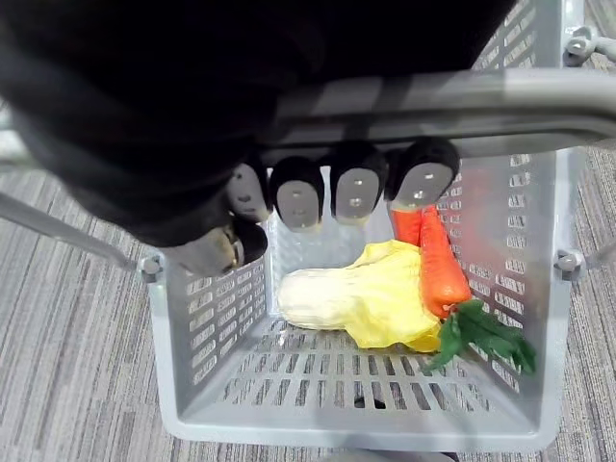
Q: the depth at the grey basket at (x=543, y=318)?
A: 18.1 centimeters.
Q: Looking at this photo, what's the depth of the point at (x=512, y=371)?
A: 20.1 centimeters.
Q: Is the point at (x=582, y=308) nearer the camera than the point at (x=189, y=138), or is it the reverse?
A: The point at (x=189, y=138).
